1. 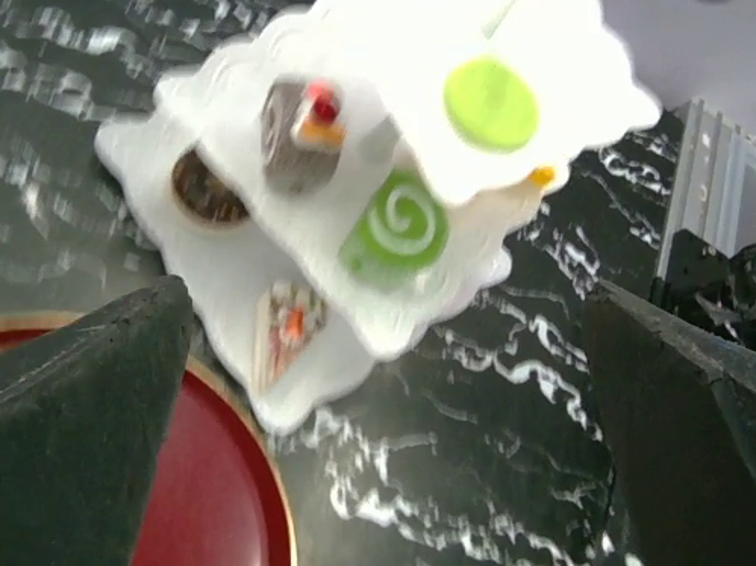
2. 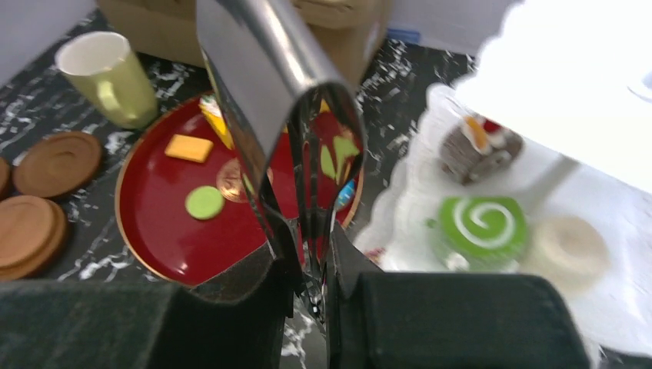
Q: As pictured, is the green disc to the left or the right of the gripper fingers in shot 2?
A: Left
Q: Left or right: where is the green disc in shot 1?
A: Right
